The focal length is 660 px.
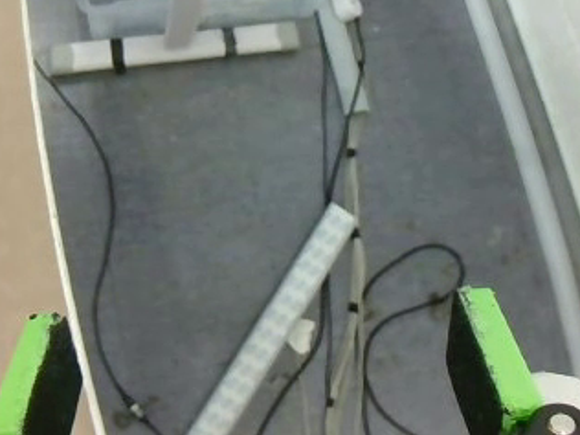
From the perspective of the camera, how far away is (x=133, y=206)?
4.004 feet

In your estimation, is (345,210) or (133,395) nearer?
(133,395)

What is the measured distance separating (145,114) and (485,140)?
724 millimetres

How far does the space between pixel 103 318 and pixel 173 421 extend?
0.22 metres

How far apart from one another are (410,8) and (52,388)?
1460 millimetres

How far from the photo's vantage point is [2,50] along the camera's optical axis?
330 mm

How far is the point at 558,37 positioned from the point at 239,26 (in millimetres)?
680

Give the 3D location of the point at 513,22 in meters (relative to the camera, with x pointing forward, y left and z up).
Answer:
(1.442, -0.516, 0.441)

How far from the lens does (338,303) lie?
49.90 inches

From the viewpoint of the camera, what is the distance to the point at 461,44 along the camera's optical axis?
1461 mm

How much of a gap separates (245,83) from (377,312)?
20.61 inches

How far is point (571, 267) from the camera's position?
1371 mm

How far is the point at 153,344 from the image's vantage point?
1.18 metres

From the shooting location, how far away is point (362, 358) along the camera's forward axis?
1.25 m

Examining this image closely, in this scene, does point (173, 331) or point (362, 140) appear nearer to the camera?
point (173, 331)

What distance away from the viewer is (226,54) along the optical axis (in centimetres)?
132.5

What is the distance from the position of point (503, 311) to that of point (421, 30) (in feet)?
2.11

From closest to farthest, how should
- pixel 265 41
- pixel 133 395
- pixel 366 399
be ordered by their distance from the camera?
pixel 133 395, pixel 366 399, pixel 265 41

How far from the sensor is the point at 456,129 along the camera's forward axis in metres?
1.41

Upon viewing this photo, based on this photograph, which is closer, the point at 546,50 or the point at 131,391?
the point at 131,391

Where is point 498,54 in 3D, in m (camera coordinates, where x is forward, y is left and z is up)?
(1.462, -0.482, 0.370)

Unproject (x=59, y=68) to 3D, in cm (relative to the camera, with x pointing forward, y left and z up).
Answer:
(123.4, 45.2, 28.4)

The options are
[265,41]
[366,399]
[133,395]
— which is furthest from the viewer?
[265,41]
